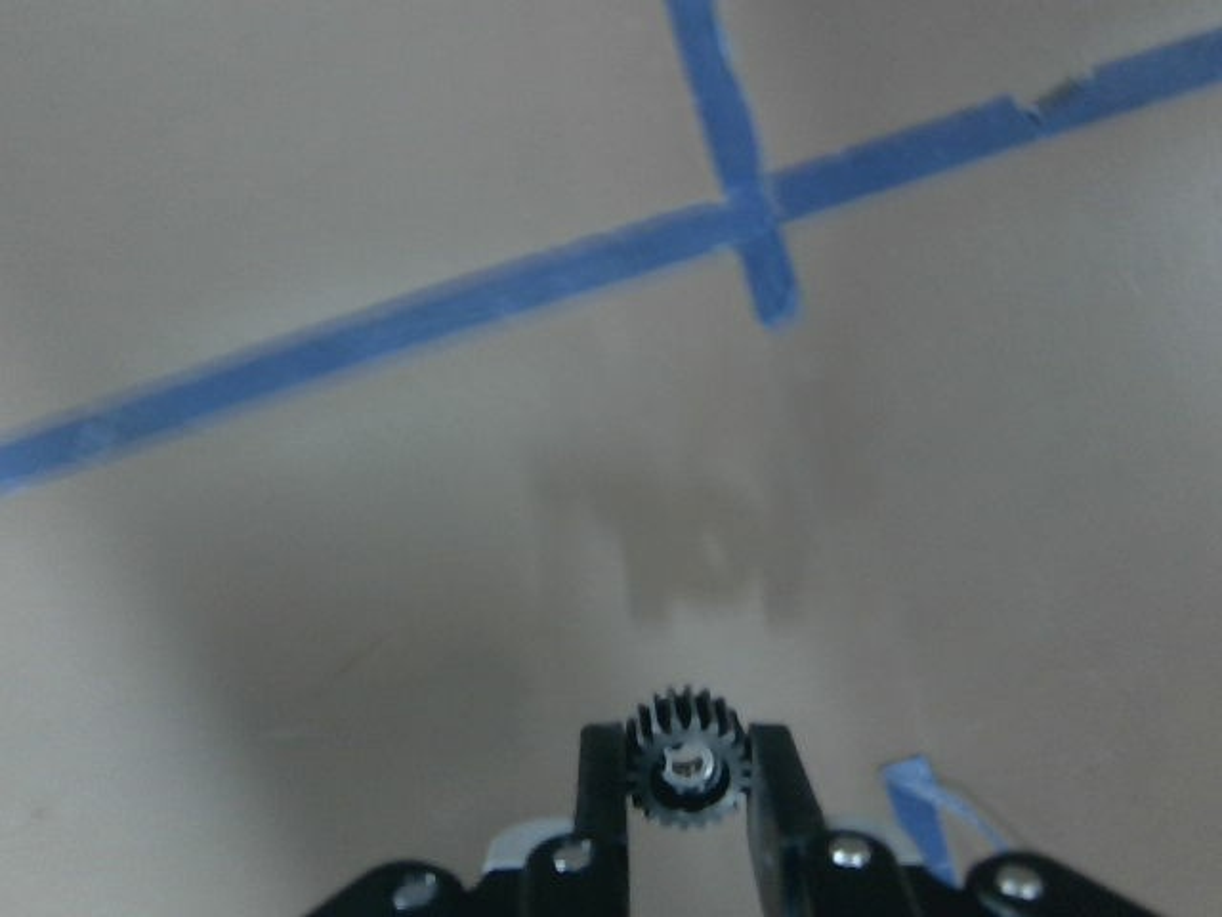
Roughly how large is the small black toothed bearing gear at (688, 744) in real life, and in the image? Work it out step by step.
Actual size ~ 2.3 cm
Endpoints: (686, 688), (691, 826)
Size in pixels = sqrt((691 - 686)**2 + (826 - 688)**2) = 138 px
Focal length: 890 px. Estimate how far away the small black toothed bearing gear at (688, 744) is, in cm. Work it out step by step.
Depth = focal length * actual size / size in pixels = 890 * 2.3 / 138 = 14.8 cm
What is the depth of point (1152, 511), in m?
0.192
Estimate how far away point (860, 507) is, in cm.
18.9
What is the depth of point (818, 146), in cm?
17.2
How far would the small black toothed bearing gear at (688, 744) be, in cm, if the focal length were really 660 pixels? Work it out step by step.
Depth = focal length * actual size / size in pixels = 660 * 2.3 / 138 = 11.0 cm
